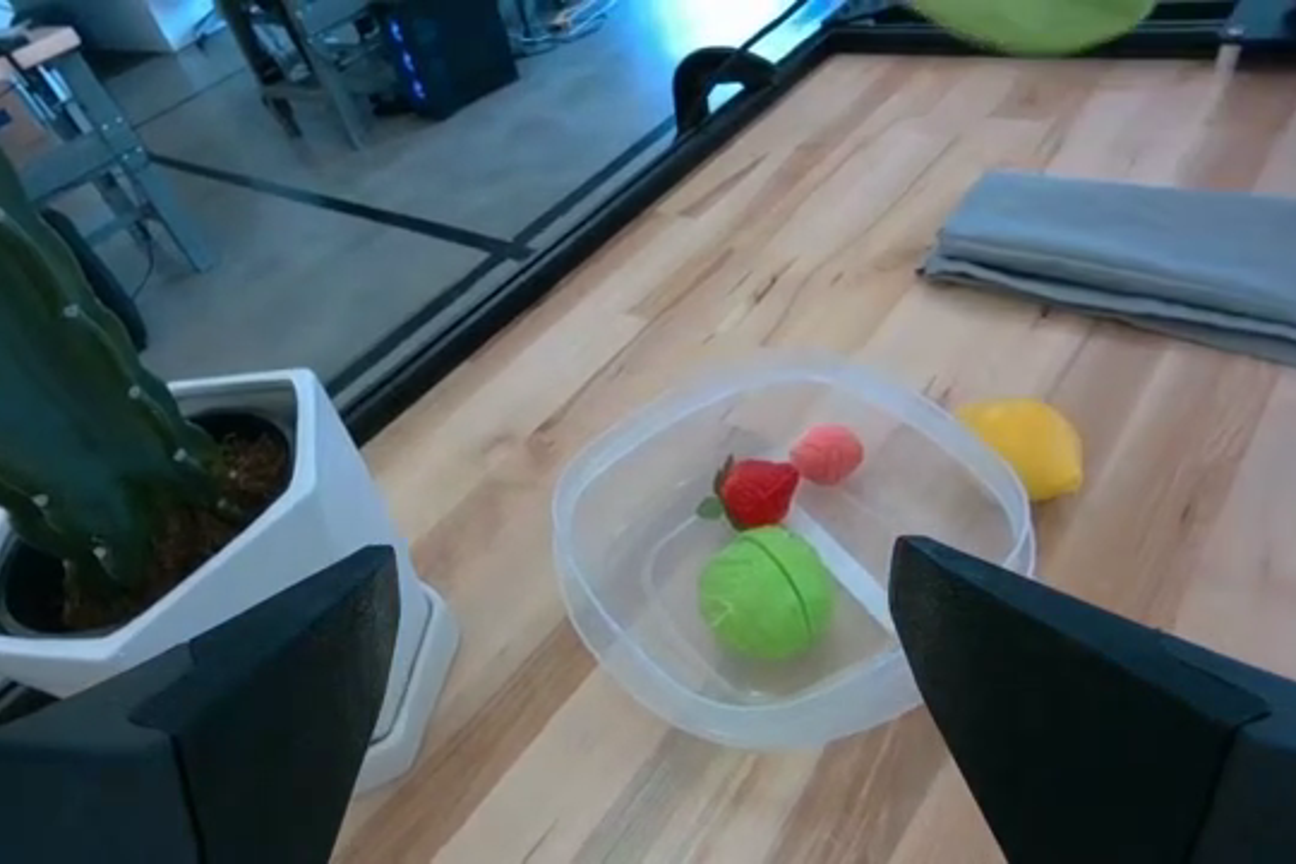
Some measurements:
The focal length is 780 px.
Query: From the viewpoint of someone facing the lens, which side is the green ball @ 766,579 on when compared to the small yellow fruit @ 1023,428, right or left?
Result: right
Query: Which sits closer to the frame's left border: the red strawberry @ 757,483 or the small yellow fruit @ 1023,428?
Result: the red strawberry
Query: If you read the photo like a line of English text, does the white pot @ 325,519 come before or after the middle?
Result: before
